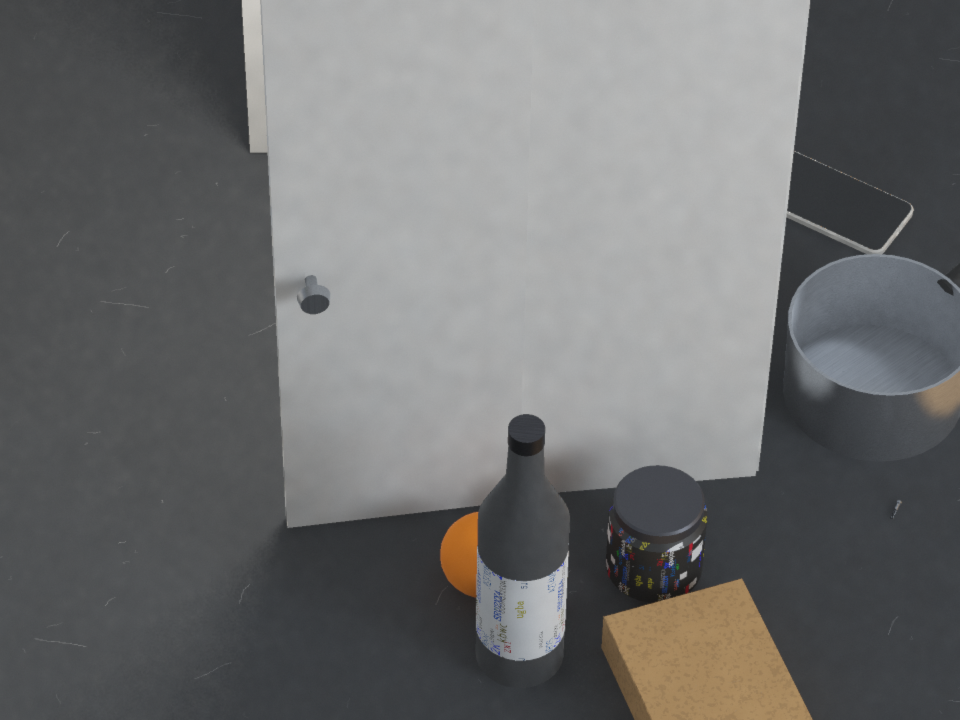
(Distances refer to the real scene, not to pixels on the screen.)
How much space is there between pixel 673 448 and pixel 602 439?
68 mm

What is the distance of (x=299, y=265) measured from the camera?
287.9cm

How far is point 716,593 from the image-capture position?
3.037 meters

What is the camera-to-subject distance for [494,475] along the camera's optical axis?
3124 mm

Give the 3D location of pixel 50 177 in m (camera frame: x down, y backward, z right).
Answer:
(-0.176, -3.417, -0.415)

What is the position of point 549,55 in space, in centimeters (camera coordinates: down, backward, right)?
(-23.7, -275.4, 5.4)

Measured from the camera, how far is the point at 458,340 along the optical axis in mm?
2980

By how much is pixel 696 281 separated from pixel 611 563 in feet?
0.896

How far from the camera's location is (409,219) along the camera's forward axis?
9.377 feet

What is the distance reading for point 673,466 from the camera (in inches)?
124.34

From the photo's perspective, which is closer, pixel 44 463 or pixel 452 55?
pixel 452 55

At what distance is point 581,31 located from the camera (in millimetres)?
2739

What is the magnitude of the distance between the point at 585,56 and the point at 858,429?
56.4 centimetres

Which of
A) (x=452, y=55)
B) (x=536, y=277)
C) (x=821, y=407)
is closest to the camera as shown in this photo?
(x=452, y=55)

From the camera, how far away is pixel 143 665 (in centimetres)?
303.7

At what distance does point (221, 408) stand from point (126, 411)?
3.41 inches

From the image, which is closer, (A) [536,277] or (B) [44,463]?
(A) [536,277]
